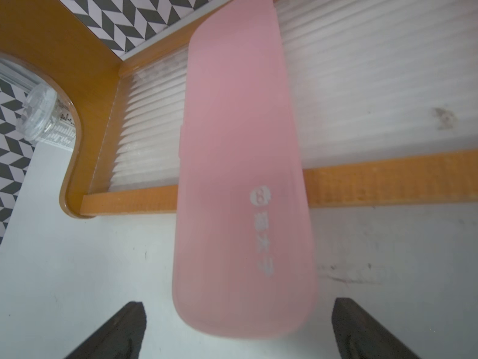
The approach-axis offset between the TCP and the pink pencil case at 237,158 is 5.9 cm.
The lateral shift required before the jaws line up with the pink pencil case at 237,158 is 0.7 cm right.
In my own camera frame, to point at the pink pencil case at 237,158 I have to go up.
